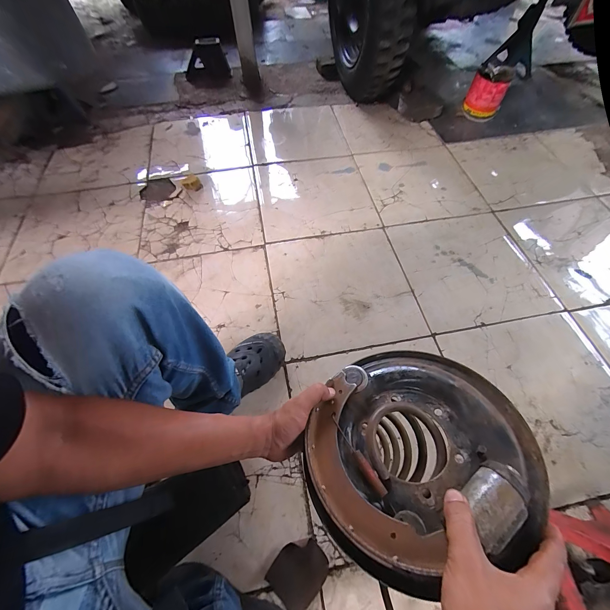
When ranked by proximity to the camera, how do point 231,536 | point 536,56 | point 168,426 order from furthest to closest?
point 536,56
point 231,536
point 168,426

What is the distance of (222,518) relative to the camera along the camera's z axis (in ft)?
1.45

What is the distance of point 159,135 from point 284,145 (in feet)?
1.68

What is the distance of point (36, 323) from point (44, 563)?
0.718 feet

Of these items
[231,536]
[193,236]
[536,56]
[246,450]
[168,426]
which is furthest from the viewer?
[536,56]

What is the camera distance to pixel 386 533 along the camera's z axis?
28.2 cm

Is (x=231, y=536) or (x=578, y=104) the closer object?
(x=231, y=536)

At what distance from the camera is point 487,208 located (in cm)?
97.8

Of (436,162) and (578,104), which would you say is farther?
(578,104)

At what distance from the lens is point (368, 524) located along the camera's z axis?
0.952ft

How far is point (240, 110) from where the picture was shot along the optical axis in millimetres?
1237

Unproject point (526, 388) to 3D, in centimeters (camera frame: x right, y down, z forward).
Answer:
(54.5, 20.5, 68.2)

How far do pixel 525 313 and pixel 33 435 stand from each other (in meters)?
1.01

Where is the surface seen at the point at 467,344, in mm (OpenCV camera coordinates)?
(432, 105, 738)

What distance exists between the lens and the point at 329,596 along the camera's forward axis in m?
0.50

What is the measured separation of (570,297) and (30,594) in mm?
1173

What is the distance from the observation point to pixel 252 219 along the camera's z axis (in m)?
0.96

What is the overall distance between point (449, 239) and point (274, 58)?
1.57 meters

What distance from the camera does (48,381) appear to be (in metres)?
0.27

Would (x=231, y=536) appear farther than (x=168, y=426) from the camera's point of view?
Yes

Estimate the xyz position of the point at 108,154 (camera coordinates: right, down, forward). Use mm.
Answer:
(-792, -605, 1117)

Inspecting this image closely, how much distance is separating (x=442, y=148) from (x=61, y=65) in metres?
1.21

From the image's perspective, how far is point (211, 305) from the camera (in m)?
0.79
